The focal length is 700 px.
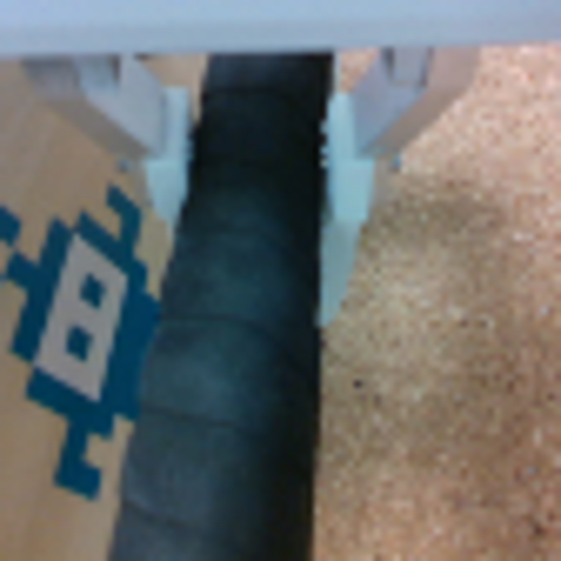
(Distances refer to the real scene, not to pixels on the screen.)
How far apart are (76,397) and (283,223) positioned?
8.1 cm

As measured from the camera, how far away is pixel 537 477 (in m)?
0.238

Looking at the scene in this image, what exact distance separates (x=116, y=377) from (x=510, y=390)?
14.3cm

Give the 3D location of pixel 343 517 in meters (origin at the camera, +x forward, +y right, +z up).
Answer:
(0.260, 0.021, -0.087)

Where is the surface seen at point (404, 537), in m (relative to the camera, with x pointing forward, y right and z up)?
(0.248, 0.041, -0.090)

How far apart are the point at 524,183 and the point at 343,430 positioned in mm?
129

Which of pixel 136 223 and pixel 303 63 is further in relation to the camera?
pixel 136 223

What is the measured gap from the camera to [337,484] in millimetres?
268

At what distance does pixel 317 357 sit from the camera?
136 mm

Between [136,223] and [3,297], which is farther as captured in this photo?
[136,223]

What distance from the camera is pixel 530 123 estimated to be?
0.312 metres

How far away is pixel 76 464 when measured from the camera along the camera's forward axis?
7.07 inches

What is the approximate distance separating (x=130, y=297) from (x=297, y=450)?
0.102m

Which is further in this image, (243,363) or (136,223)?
(136,223)

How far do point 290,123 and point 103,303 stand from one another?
79 millimetres

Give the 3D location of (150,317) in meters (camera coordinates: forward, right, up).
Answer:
(0.213, -0.041, -0.011)

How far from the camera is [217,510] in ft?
0.357

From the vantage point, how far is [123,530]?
0.366 ft

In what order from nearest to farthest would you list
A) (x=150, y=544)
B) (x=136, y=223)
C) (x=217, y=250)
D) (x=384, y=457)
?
(x=150, y=544) → (x=217, y=250) → (x=136, y=223) → (x=384, y=457)

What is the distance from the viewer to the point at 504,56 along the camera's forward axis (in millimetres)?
336

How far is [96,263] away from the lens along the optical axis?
19.9cm

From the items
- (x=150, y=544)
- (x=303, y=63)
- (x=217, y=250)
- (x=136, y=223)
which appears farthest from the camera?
(x=136, y=223)
